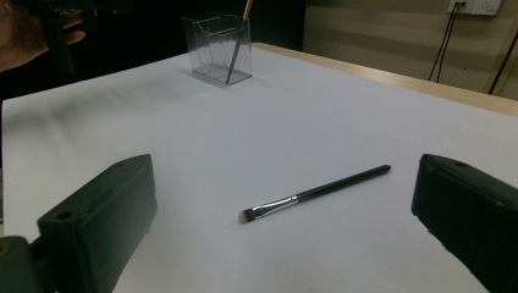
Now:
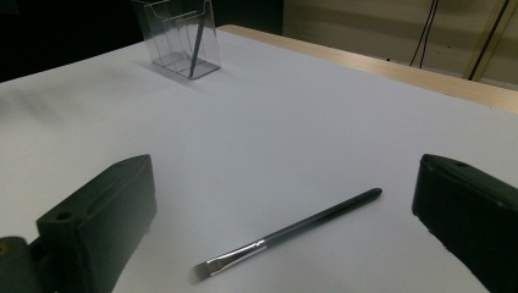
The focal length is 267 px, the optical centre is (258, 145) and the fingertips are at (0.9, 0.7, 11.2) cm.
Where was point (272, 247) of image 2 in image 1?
[302, 202]
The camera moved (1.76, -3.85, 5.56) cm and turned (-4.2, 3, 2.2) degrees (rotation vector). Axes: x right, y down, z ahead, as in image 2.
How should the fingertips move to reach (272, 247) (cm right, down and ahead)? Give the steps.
Match in image 1: (302, 202)
Lens distortion: small
Without the rotation = (302, 202) rotated by (4.2, -3, -2.2) degrees = (289, 180)
Shift in y = 180 - 247 = -67 px
Pixels from centre = 180 - 145 = 35 px
Depth = (focal length * move down - pixels from centre * move ahead) / shift = (267 * (-3.85) - 35 * 5.56) / (-67) = (-1027.95 - 194.6) / (-67) = -1222.55 / (-67) = 18.2 cm
Right of the camera = (x - centre x) * depth / focal length = (272 - 258) * 18.2 / 267 = 1.0 cm
Down from the camera = (y - centre y) * depth / focal length = (247 - 145) * 18.2 / 267 = 7.0 cm
Offset = (right, down, depth) - fingertips = (1.0, 7.0, 18.2) - (0.9, 0.7, 11.2) = (0.1, 6.3, 7.0) cm
Between the fingers? no
